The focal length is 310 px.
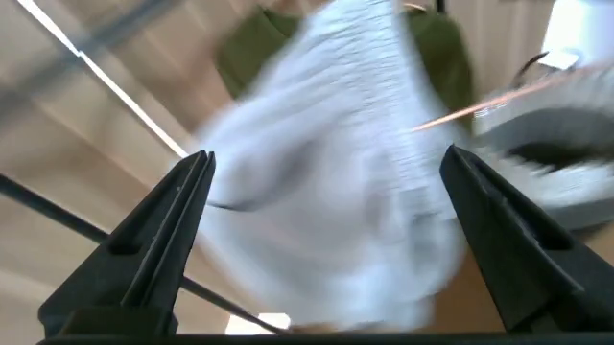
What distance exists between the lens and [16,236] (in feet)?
1.71

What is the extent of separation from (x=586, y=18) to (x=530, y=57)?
211mm

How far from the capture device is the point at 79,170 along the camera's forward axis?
1.708ft

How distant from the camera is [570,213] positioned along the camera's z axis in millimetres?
819

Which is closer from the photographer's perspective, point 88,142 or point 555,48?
point 88,142

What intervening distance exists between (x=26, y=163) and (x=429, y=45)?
1.936 feet

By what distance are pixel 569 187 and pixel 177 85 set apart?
89.5cm

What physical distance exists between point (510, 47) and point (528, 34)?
9.2 centimetres

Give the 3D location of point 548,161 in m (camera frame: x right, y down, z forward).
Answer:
(0.786, -0.037, 0.989)

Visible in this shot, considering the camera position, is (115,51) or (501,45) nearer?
(115,51)

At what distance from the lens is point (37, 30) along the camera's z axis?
0.41m

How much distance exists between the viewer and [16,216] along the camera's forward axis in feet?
1.66

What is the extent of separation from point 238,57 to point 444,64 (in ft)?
0.88

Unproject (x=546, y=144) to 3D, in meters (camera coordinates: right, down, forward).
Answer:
(0.753, -0.089, 0.955)

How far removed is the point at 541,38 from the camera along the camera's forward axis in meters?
1.12

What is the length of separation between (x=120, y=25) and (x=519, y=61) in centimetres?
125.1

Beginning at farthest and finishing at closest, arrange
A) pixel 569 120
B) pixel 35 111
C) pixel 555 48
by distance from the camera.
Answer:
1. pixel 555 48
2. pixel 569 120
3. pixel 35 111

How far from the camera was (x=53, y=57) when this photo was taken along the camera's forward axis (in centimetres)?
42.6

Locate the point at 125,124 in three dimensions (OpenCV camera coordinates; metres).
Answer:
(-0.293, -0.081, 0.517)

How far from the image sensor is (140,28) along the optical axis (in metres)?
0.46

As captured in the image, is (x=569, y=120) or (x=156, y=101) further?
(x=569, y=120)

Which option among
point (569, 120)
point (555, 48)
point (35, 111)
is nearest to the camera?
point (35, 111)

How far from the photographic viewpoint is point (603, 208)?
0.79 metres
